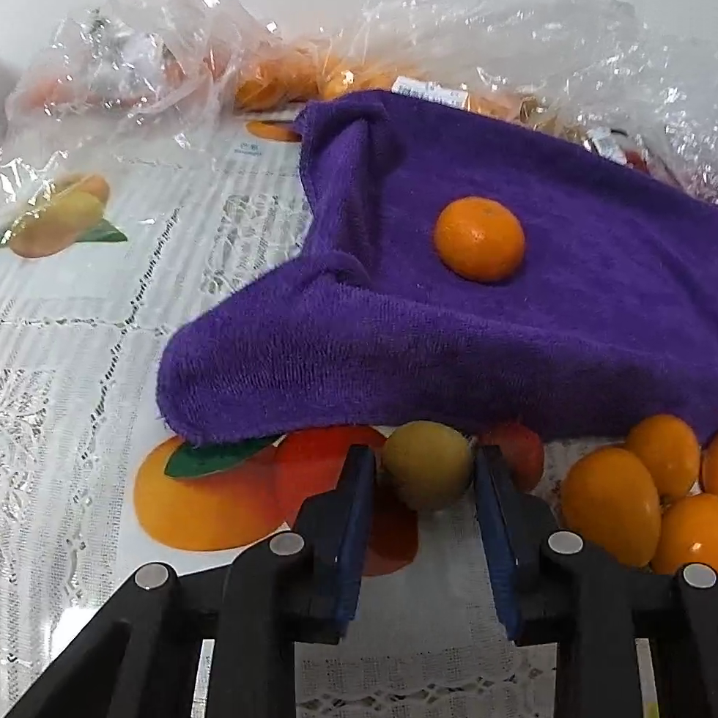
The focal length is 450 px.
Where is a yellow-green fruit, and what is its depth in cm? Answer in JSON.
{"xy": [424, 458], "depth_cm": 11.7}
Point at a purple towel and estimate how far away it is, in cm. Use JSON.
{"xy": [636, 300], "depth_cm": 23.3}
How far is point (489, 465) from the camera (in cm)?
10.7
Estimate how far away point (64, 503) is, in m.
0.094
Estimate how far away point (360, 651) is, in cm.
9.6
